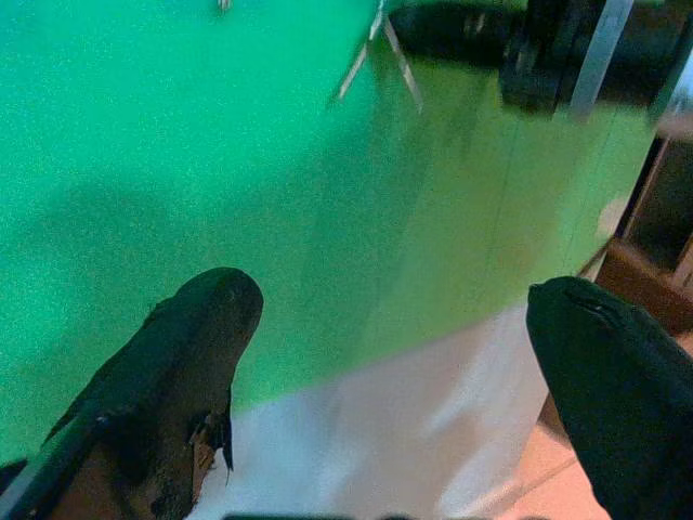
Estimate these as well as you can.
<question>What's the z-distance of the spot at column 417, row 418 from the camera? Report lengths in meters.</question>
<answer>0.503 m</answer>
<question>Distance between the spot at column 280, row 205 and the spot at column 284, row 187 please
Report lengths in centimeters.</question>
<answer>1.1 cm</answer>
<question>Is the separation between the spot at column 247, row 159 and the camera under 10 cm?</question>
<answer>nope</answer>
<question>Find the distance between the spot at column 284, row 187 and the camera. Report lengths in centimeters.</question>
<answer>26.2 cm</answer>
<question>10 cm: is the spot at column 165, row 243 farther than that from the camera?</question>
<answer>yep</answer>
